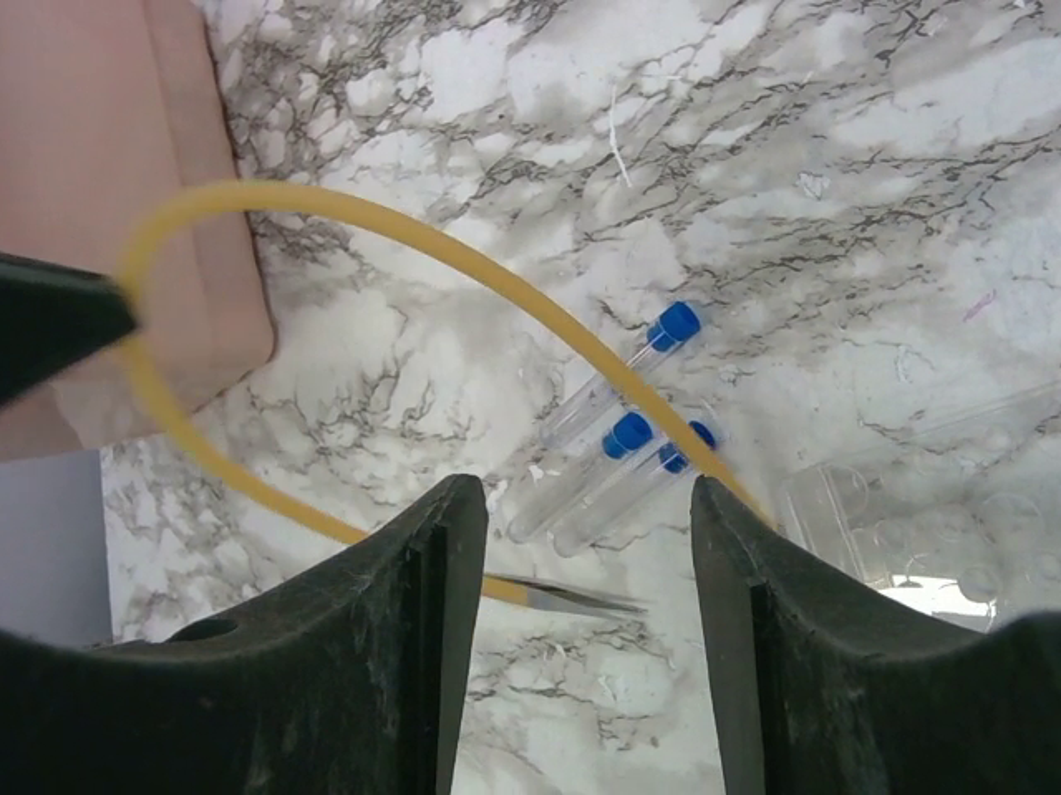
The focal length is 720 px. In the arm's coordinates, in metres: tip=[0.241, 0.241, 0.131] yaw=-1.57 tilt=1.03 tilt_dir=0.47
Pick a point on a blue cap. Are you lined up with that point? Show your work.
Blue cap: at (672, 330)
Spot straight below the gripper: (803, 454)
Offset right in the image ≈ -0.044 m
Offset up in the image ≈ 0.043 m
Image right, in the arm's axes = (cos(yaw), sin(yaw)) = (cos(-1.57), sin(-1.57)) = (0.001, -1.000)
Image up, in the arm's axes = (-sin(yaw), cos(yaw)) = (1.000, 0.001)
Move = offset right × image right + offset up × image up = -0.044 × (0.001, -1.000) + 0.043 × (1.000, 0.001) = (0.043, 0.044) m
Goal = tip + move = (0.241, 0.241) + (0.043, 0.044) = (0.284, 0.285) m
Distance to move = √(0.043² + 0.044²) = 0.062 m
Lined up (within 0.02 m)? 0.062 ≥ 0.02, so no
